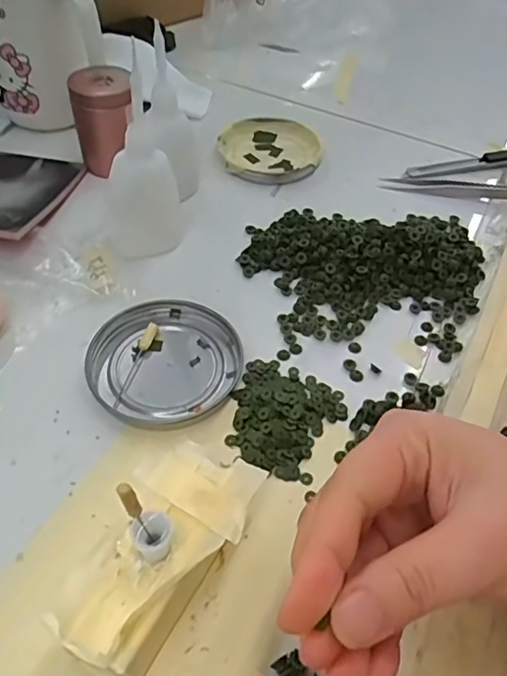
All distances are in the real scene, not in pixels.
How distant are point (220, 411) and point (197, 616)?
9.5cm

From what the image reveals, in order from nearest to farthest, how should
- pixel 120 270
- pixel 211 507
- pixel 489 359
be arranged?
pixel 211 507 → pixel 489 359 → pixel 120 270

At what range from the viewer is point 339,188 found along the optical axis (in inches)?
17.01

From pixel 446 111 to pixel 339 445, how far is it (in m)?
1.04

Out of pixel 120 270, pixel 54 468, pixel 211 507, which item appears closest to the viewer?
pixel 211 507

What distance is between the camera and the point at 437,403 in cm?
30.2

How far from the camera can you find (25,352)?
309mm

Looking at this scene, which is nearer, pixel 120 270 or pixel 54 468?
pixel 54 468

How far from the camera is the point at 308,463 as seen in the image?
277 millimetres

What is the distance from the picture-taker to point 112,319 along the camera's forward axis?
0.32m

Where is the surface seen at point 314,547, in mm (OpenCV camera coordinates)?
(18, 62, 171)

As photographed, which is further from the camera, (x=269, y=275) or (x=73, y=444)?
(x=269, y=275)

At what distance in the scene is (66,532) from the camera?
25.3 cm

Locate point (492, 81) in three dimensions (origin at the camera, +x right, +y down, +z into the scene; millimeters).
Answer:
(448, -481, 1038)

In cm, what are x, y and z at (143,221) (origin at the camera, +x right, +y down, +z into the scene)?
(-6.7, -7.1, 34.8)

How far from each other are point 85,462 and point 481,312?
0.24m

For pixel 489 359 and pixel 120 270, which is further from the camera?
pixel 120 270

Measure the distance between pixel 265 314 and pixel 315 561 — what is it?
0.603 feet

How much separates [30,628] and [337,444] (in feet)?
0.49

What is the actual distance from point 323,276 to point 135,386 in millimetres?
130

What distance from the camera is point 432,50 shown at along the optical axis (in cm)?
95.9

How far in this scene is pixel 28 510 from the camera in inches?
10.19

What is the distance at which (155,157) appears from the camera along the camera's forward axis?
1.084ft
